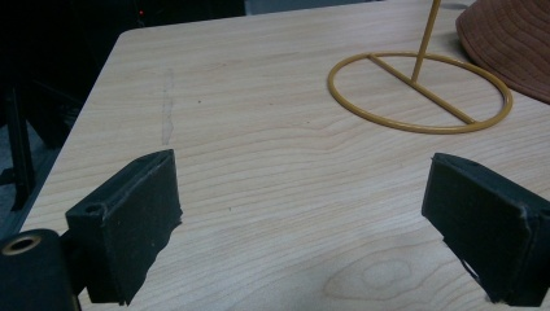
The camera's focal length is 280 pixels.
Is the spot at (515, 73) further away from the camera than the spot at (204, 191)? Return a boolean.
true

camera to the spot at (531, 178) distance pls
17.7cm

Please tell me the depth of the spot at (506, 285) as seen from the camera.
6.5cm

